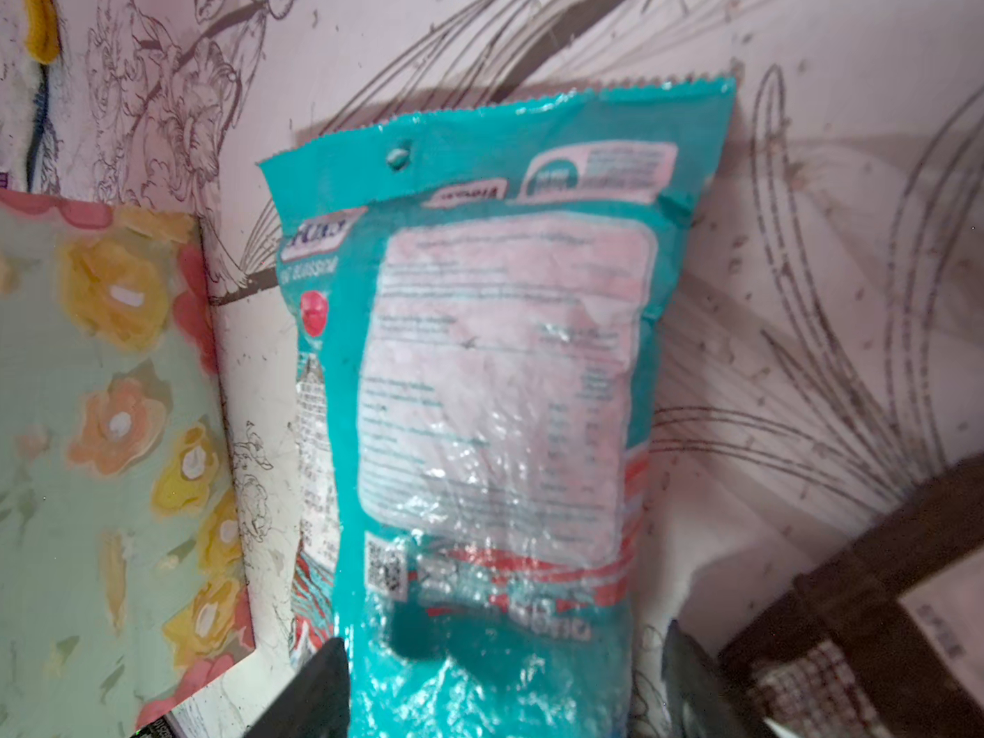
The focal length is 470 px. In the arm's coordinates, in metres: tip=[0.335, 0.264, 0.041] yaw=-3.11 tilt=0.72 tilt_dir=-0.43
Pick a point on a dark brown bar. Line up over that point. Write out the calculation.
Dark brown bar: pixel (897, 641)
Spot straight below the gripper: (499, 665)
Gap right in the image ≈ 0.061 m
Gap up in the image ≈ 0.019 m
Image right, in the arm's axes = (cos(yaw), sin(yaw)) = (cos(-3.11), sin(-3.11)) = (-1.000, -0.032)
Image up, in the arm's axes = (-sin(yaw), cos(yaw)) = (0.032, -1.000)
Move = gap right × image right + gap up × image up = 0.061 × (-1.000, -0.032) + 0.019 × (0.032, -1.000) = (-0.060, -0.021) m
Target = tip + move = (0.335, 0.264) + (-0.060, -0.021) = (0.275, 0.243) m
Distance to move = √((-0.060)² + (-0.021)²) = 0.064 m
Lined up before the move (within 0.02 m)? 0.064 ≥ 0.02, so no
